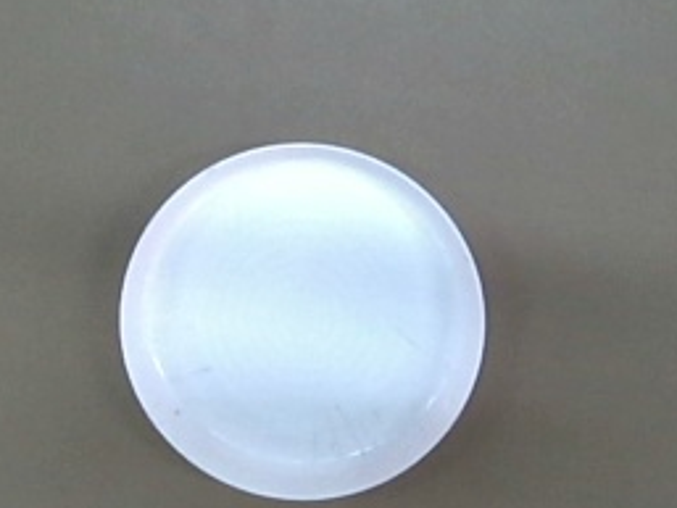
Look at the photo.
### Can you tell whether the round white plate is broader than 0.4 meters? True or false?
false

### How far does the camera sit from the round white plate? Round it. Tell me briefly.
The round white plate appears at a camera distance of 0.53 meters.

